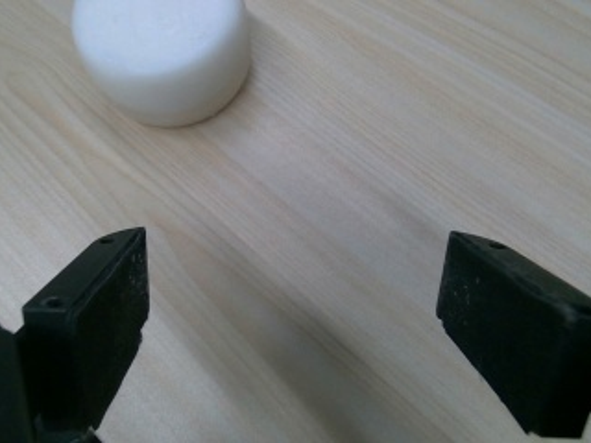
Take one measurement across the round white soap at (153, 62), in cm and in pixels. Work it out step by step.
Physical size ≈ 6.0 cm
Edges: (84, 62), (248, 62)
Size in the image = 248 − 84 = 164 px
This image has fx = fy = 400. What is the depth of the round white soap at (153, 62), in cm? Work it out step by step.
Distance from the camera = focal length × physical size / size in the image = 400 × 6.0 / 164 = 14.6 cm
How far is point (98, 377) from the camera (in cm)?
7.1
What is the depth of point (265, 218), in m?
0.156
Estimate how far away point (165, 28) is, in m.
0.139
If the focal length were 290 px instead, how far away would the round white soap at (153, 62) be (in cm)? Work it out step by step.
Distance from the camera = focal length × physical size / size in the image = 290 × 6.0 / 164 = 10.6 cm
